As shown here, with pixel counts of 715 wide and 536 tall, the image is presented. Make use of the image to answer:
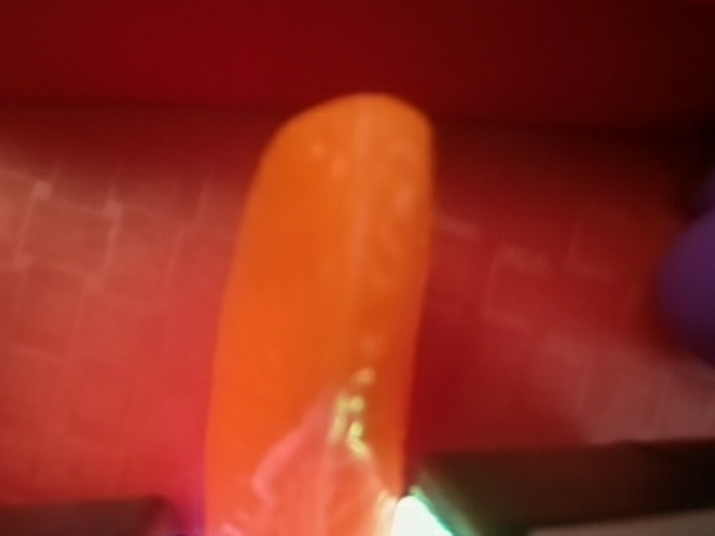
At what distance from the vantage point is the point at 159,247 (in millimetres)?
64

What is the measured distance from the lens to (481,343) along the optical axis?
0.069 meters

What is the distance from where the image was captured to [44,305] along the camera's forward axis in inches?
2.41

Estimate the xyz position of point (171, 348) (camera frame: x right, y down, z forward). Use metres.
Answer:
(-0.021, 0.009, 0.063)

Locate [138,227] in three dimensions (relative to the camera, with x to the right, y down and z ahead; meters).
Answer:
(-0.025, -0.005, 0.064)

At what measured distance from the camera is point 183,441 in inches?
2.45

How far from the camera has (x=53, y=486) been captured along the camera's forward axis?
0.194 feet

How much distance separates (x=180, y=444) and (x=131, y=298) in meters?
0.018

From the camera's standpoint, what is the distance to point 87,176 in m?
0.064

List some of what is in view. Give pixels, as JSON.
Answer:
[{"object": "small orange crescent block", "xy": [320, 413]}]

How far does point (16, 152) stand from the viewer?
6.3 centimetres

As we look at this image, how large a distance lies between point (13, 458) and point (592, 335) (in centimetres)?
6.9

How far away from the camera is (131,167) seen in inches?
2.54

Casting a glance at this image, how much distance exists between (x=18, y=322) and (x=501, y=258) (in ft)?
0.185
